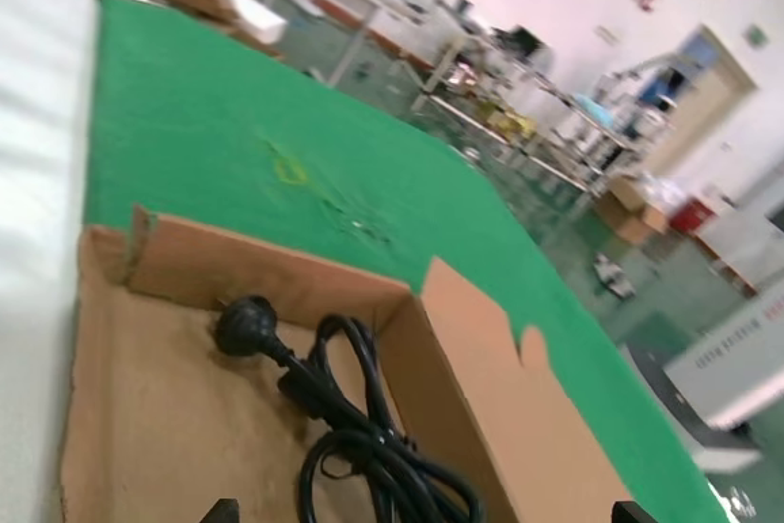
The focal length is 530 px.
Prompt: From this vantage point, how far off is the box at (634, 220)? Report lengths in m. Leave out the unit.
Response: 5.032

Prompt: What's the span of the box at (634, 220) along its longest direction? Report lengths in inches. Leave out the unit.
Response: 23.7

